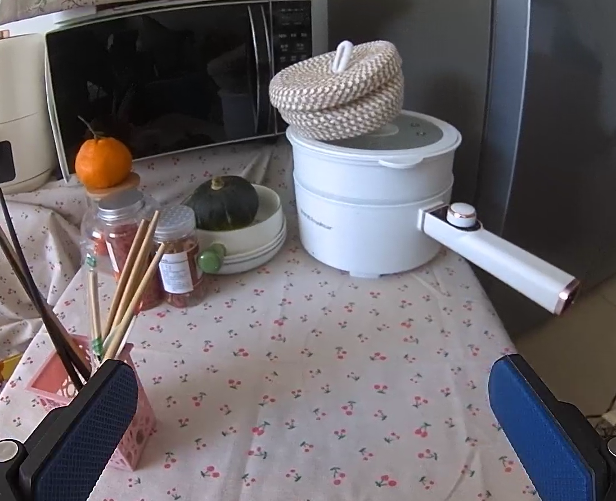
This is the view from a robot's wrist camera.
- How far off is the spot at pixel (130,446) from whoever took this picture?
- 31.8 cm
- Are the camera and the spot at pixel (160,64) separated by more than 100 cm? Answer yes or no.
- no
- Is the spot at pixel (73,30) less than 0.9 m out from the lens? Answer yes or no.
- yes
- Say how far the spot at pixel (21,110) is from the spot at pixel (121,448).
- 61.0 cm
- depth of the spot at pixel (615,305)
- 93.5 cm
